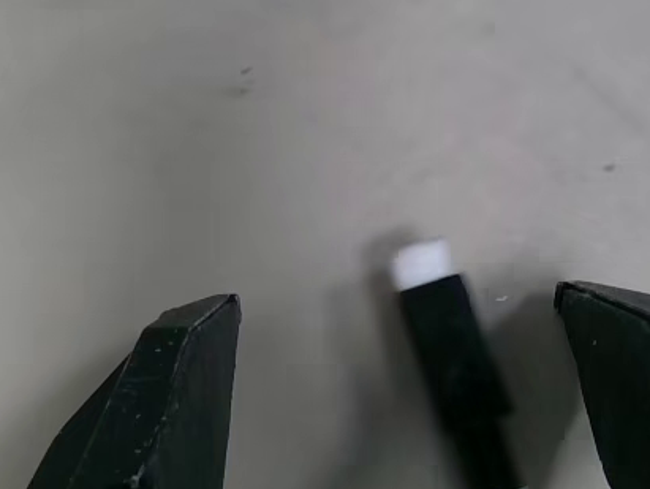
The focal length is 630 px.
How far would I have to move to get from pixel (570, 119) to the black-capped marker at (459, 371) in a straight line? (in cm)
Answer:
The distance is about 5.6 centimetres.
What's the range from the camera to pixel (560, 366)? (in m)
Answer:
About 0.104 metres from the camera.
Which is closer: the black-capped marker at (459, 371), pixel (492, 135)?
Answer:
The black-capped marker at (459, 371) is closest.
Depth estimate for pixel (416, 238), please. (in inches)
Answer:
Roughly 4.4 inches from the viewpoint.
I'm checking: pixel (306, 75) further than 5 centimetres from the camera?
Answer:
Yes.
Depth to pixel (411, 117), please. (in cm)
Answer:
About 12.0 centimetres.
